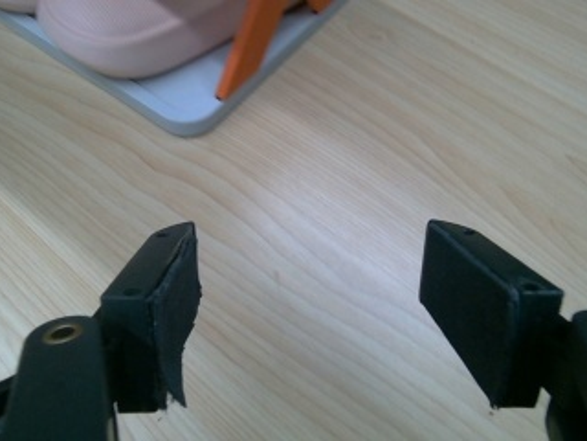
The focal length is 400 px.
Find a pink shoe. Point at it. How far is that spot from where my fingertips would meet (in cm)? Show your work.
Where the fingertips would meet: at (309, 243), depth ≈ 11.2 cm
Pink shoe: at (131, 39), depth ≈ 22.3 cm
Ahead = object depth − fingertip depth = 22.3 − 11.2 = 11.1 cm
Right of the fingertips ≈ -9.1 cm
Down from the fingertips ≈ -10.8 cm
Distance = √(ahead² + right² + down²) = √(11.1² + (-9.1)² + (-10.8)²) = 18.0 cm
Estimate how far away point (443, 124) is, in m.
0.268
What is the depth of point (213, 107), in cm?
24.0
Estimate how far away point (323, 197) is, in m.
0.235
